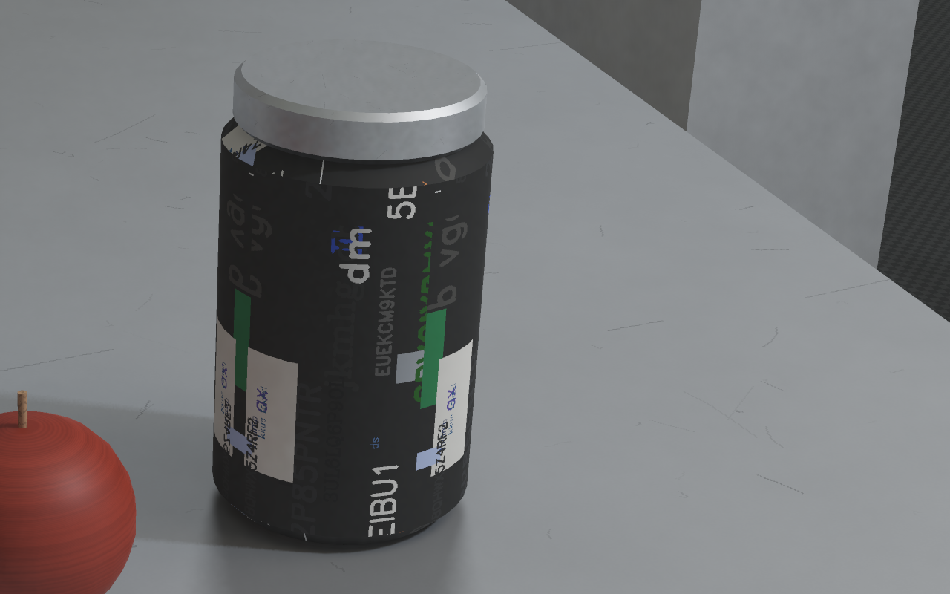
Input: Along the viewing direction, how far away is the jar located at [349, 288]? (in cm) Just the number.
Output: 59.9
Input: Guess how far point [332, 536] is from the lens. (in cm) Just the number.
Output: 63.1
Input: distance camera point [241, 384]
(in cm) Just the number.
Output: 62.6
